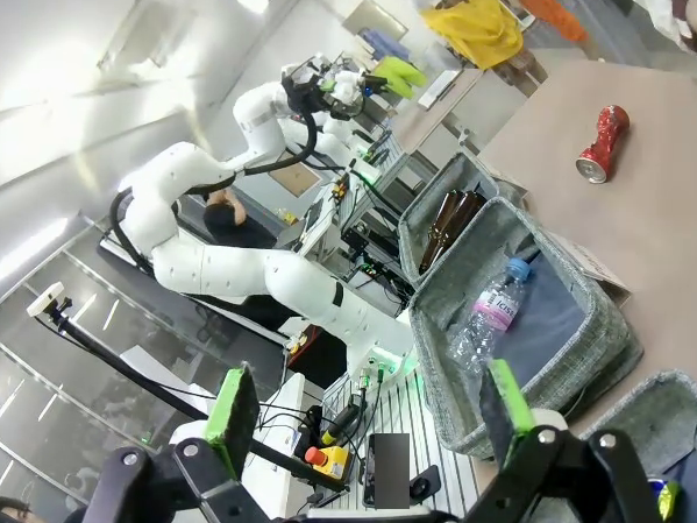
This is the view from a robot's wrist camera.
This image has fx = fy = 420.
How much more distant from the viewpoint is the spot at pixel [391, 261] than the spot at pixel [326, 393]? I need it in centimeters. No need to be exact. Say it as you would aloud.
one hundred thirty-seven centimetres
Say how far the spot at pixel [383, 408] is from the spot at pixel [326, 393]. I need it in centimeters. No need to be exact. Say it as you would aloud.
thirty-four centimetres
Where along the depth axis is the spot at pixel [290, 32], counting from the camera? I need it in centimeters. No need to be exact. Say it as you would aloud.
four hundred forty-three centimetres
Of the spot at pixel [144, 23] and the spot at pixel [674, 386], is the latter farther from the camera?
no
